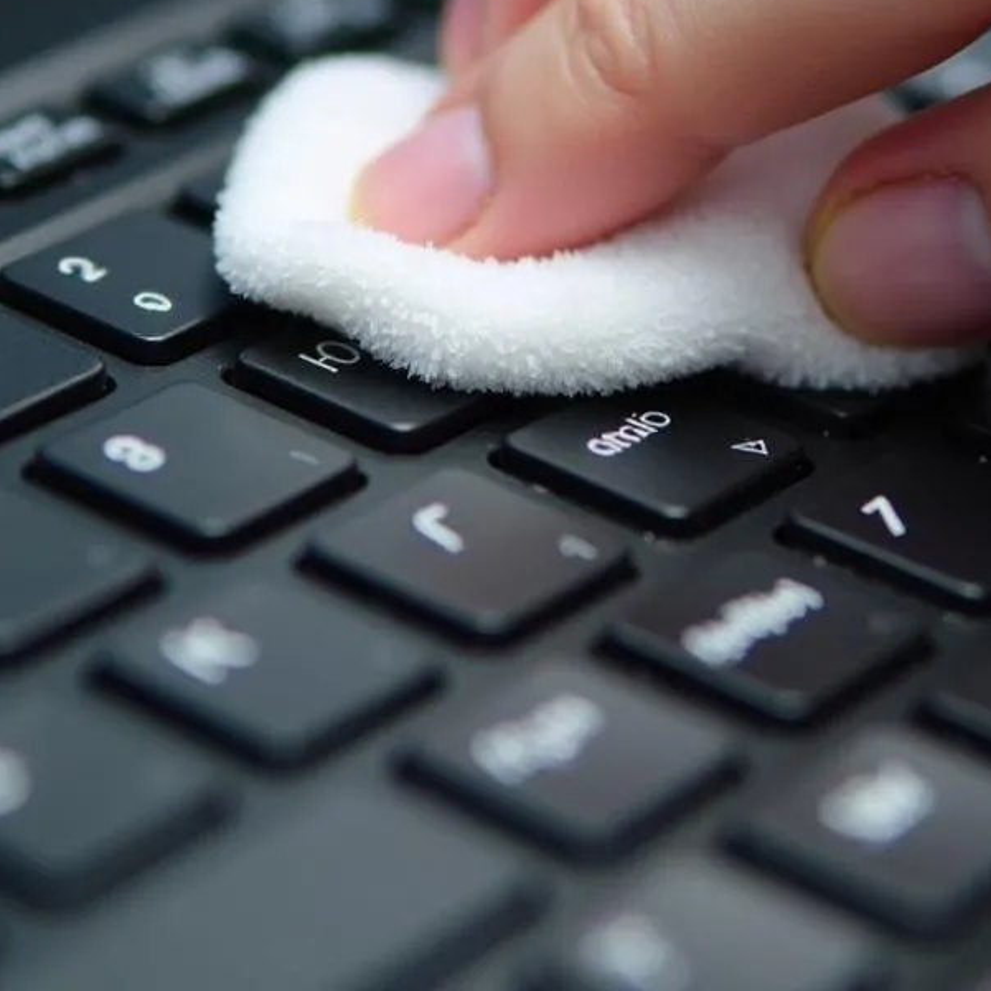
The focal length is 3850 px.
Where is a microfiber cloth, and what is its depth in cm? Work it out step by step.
Location: (554, 299)
Opposite edges: (220, 208), (968, 355)
Size in the image = √((968 - 220)² + (355 - 208)²) = 762 px
Actual size ≈ 4.7 cm
Distance from the camera = focal length × actual size / size in the image = 3850 × 4.7 / 762 = 23.7 cm
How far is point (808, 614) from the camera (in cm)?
21.4
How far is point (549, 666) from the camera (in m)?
0.209
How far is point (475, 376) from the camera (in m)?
0.231
